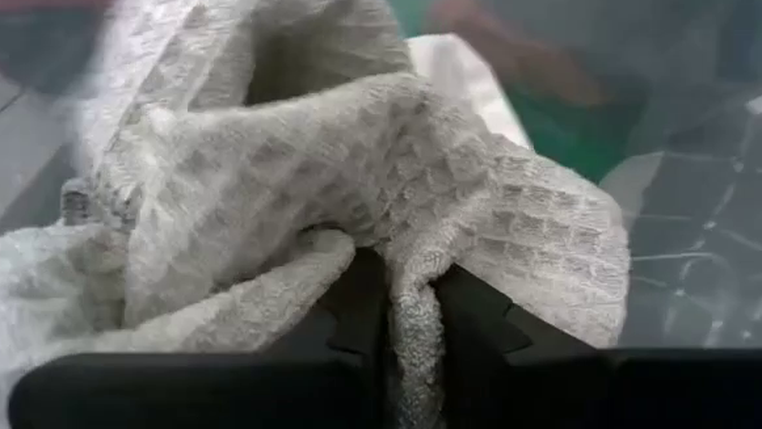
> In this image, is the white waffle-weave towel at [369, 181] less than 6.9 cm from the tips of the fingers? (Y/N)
Y
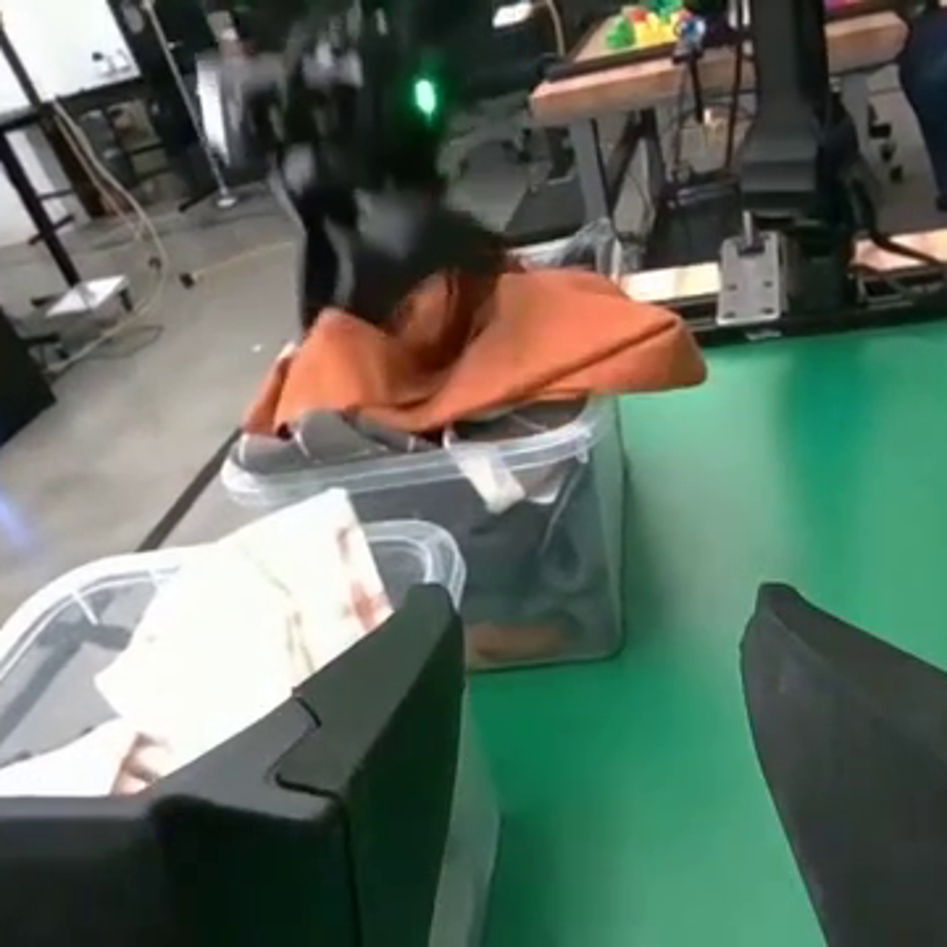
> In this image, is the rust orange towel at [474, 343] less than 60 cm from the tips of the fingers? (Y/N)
Y
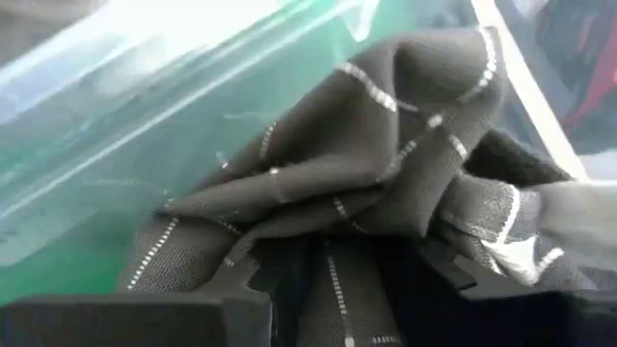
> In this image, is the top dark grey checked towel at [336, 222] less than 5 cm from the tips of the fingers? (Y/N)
Y
